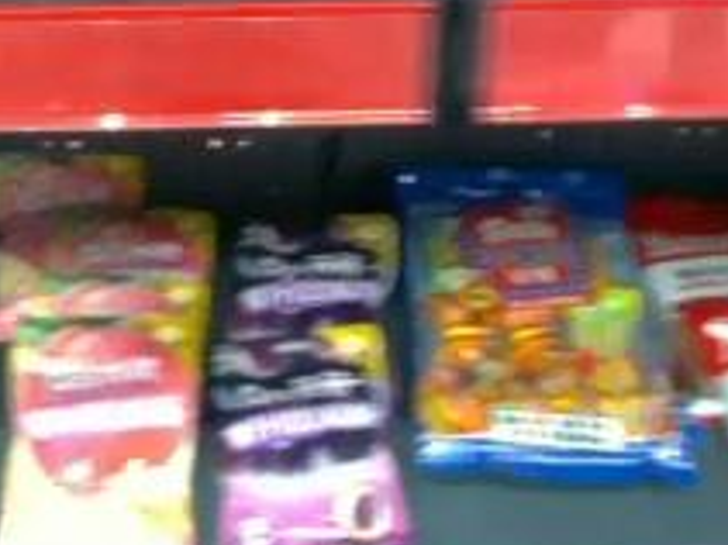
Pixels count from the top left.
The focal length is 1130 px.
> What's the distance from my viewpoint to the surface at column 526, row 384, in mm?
~719 mm
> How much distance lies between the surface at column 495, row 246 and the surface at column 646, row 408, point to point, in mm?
~139 mm
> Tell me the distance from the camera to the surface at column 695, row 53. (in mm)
~368 mm
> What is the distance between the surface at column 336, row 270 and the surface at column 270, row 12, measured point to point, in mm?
~434 mm
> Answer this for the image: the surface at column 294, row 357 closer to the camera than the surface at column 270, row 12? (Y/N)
N
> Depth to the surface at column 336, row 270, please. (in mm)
~776 mm
